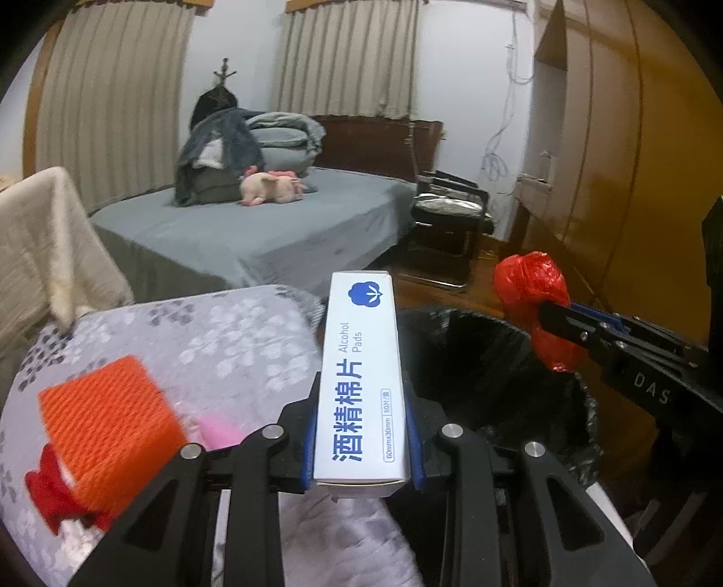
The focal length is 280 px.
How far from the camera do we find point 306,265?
3.064 ft

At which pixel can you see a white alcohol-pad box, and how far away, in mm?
(362, 379), 101 mm

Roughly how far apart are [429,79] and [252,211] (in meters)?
2.013

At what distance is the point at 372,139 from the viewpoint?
2.145m

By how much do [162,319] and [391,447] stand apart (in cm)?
43.0

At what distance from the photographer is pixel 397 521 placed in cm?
22.8

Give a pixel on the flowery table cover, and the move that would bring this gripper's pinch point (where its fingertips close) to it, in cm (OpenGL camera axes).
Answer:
(235, 338), offset (-17.2, -0.8, -22.0)

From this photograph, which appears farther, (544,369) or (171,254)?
(171,254)

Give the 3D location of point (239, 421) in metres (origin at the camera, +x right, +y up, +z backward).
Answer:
(-0.126, -0.118, -0.250)

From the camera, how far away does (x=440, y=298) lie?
4.953ft

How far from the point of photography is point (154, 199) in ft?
4.345

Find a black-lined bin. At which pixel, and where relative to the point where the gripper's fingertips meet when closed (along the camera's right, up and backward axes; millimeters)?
[520, 361], offset (262, -54, -266)

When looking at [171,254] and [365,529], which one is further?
[171,254]

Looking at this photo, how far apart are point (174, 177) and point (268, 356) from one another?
273.3cm

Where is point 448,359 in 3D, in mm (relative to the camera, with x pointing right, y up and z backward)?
(139, -83, -420)

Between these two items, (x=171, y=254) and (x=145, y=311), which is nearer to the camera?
(x=145, y=311)

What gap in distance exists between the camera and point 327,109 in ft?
6.995

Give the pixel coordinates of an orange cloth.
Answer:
[109, 429]

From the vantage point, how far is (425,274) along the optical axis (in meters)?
1.686

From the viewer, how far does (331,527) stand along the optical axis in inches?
6.77

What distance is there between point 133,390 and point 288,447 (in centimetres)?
24.6
